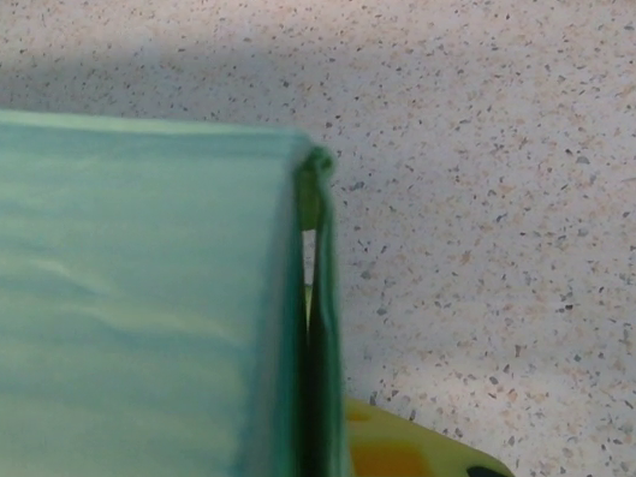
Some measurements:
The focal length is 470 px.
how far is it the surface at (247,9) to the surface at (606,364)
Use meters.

My estimate is 0.26m.

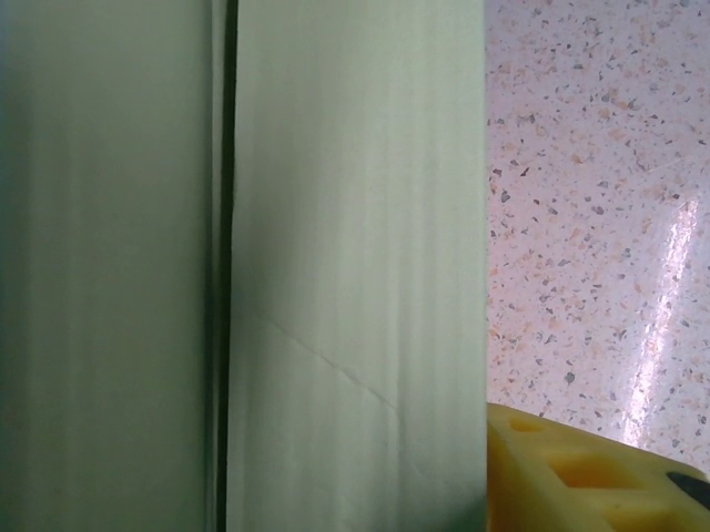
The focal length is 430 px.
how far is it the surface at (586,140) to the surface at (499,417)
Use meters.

My estimate is 0.13m.

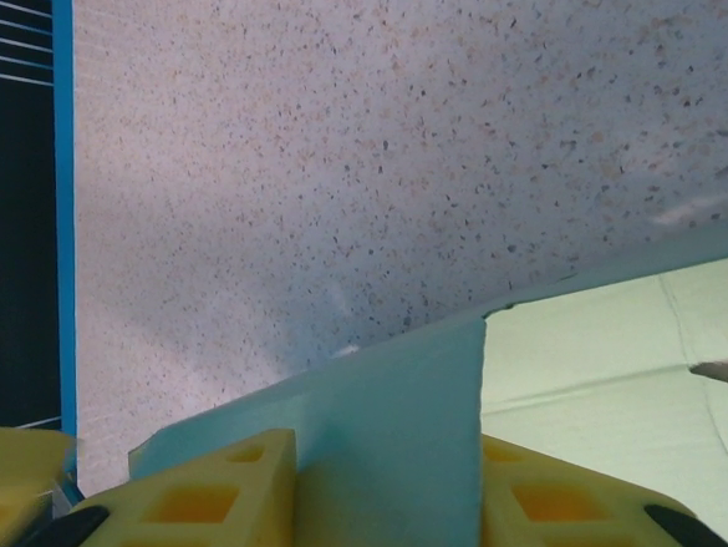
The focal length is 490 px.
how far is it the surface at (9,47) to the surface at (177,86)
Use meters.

My estimate is 0.33m.

